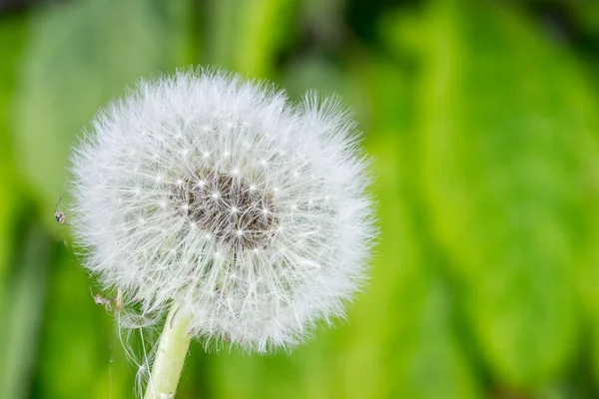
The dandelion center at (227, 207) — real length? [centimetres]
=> 1.5
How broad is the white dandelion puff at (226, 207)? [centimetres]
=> 4.4
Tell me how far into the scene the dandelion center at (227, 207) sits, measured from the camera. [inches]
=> 6.0
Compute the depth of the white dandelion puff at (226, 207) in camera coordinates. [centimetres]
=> 15.2
